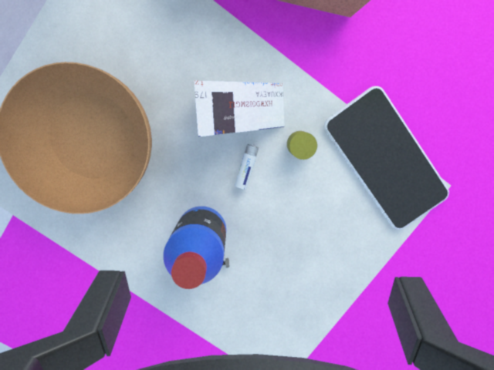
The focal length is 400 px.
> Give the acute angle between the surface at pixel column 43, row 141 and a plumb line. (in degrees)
~52°
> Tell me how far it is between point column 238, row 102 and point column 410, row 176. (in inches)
~9 inches
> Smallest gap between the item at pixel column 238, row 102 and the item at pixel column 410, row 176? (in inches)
~2 inches
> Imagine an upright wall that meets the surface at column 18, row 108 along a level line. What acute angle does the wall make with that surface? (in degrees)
~19°
